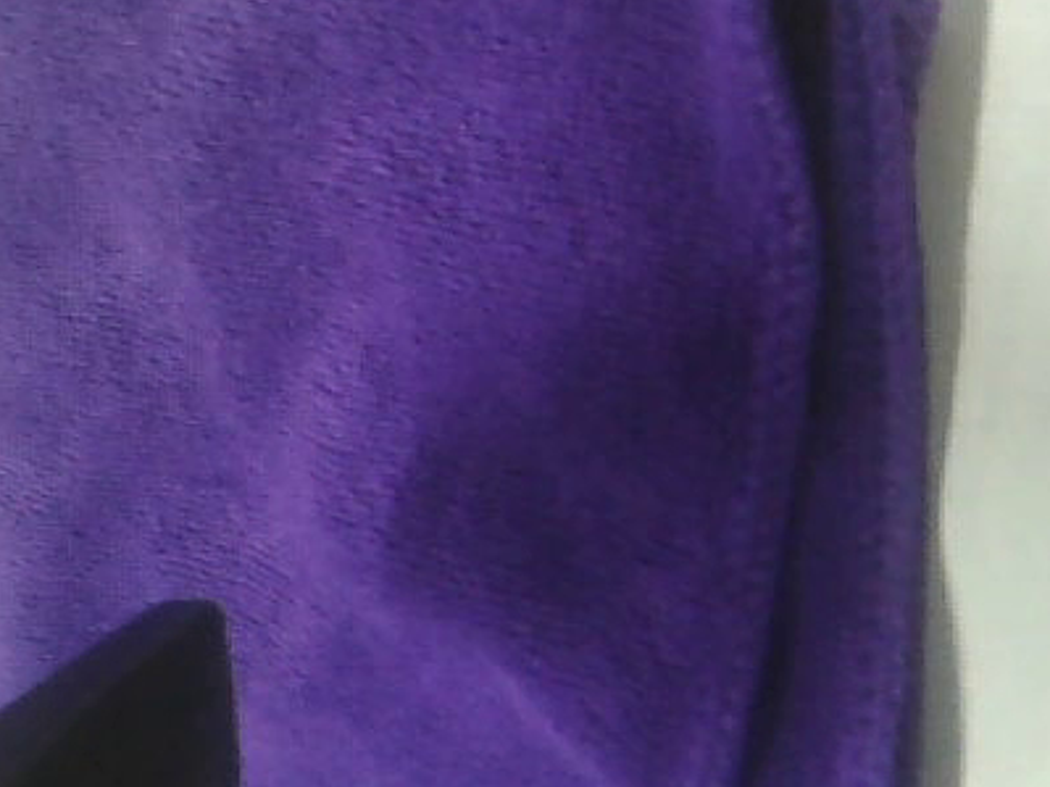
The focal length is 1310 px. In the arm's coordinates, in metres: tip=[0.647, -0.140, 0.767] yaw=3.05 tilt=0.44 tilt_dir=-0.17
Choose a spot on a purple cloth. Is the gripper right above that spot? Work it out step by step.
Purple cloth: at (382, 240)
Where the gripper would land: (692, 689)
Gap right in the image ≈ -0.032 m
Gap up in the image ≈ 0.039 m
Image right, in the arm's axes = (cos(yaw), sin(yaw)) = (cos(3.05), sin(3.05)) = (-0.996, 0.091)
Image up, in the arm's axes = (-sin(yaw), cos(yaw)) = (-0.091, -0.996)
Move = gap right * image right + gap up * image up = -0.032 * (-0.996, 0.091) + 0.039 * (-0.091, -0.996) = (0.028, -0.042) m
Goal = tip + move = (0.647, -0.140) + (0.028, -0.042) = (0.675, -0.182) m
Distance to move = sqrt(0.028^2 + (-0.042)^2) = 0.050 m
Lined up (within 0.02 m)? 0.050 >= 0.02, so no
